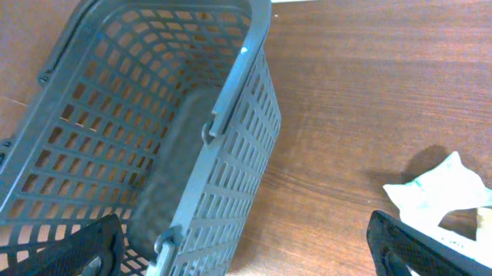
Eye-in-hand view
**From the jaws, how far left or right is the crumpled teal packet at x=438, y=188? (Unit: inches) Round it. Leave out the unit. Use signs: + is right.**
11

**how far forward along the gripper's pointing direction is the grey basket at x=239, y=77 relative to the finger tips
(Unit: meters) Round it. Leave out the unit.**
0.14

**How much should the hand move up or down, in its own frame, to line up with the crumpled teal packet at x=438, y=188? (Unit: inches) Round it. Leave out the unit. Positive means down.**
6

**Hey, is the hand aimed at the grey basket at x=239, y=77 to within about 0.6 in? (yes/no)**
No

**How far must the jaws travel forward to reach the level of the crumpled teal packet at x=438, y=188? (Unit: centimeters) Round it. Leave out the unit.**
22

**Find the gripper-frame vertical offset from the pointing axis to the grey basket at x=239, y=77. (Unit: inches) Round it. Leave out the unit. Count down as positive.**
-1

